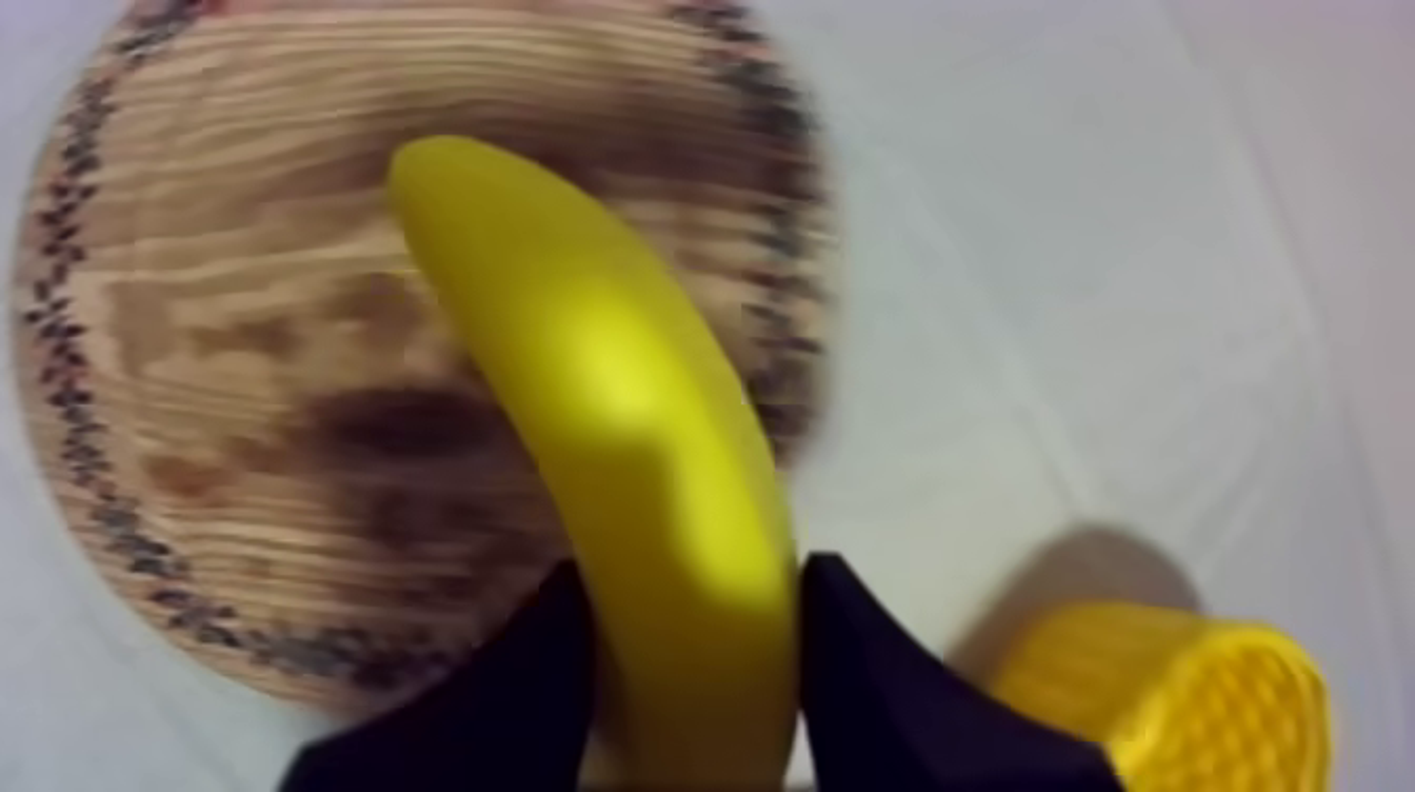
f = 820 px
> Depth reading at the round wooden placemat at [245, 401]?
About 9.6 inches.
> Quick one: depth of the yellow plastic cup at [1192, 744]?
About 13.1 inches.
